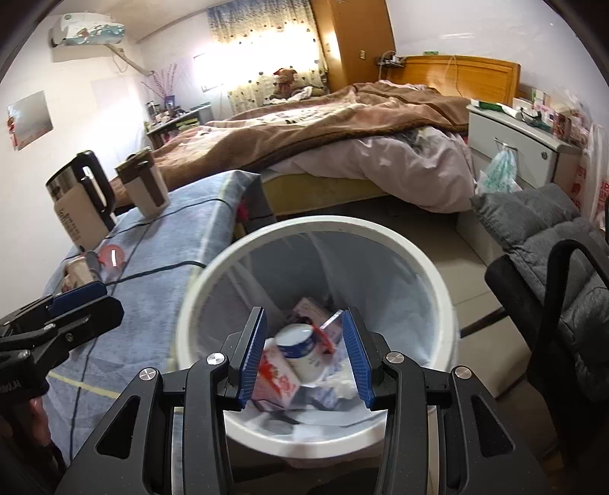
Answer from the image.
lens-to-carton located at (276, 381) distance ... 22.7 centimetres
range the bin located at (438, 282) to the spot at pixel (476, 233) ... 85.7 centimetres
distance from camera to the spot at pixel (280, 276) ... 30.4 centimetres
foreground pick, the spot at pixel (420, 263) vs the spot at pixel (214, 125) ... the spot at pixel (420, 263)
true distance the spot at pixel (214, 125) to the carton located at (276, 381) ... 193.3 centimetres
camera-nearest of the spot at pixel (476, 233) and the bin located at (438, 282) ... the bin located at (438, 282)
